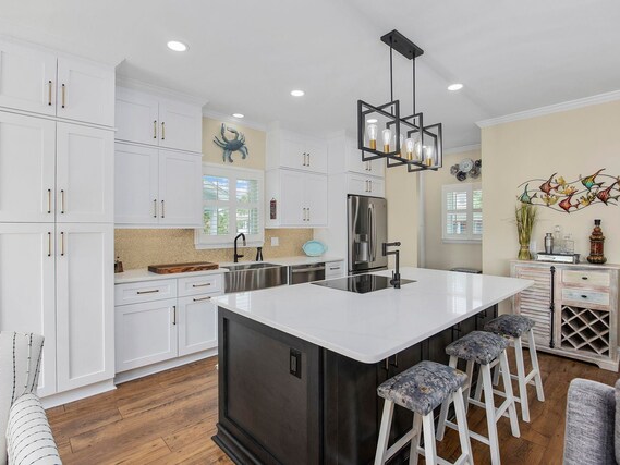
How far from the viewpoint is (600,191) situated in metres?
3.37

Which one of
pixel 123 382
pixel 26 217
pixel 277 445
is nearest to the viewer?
pixel 277 445

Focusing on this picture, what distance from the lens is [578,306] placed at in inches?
127

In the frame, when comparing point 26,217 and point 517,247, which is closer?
point 26,217

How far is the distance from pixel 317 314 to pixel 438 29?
6.59 feet

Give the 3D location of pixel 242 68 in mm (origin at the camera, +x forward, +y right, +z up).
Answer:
(2724, -561, 1365)

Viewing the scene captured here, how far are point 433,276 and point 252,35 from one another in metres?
2.36

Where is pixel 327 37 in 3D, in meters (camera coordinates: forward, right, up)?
(2.29, 0.12, 1.35)

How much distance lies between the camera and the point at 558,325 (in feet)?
10.9

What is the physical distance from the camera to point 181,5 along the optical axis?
1960 millimetres

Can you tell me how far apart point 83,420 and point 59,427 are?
131 millimetres

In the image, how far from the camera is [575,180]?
351cm

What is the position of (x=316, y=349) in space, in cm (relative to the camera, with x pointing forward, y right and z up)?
(142, 3, -50)

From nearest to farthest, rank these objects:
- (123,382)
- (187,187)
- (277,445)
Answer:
(277,445), (123,382), (187,187)

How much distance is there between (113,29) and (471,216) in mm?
5102

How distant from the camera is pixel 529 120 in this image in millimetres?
3779

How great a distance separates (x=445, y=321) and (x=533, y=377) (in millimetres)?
1608

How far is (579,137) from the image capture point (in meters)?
3.49

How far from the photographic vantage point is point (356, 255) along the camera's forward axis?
15.3ft

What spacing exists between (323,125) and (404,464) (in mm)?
3631

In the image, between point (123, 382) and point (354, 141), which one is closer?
point (123, 382)

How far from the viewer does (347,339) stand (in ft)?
4.26

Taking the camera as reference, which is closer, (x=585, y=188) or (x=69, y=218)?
(x=69, y=218)
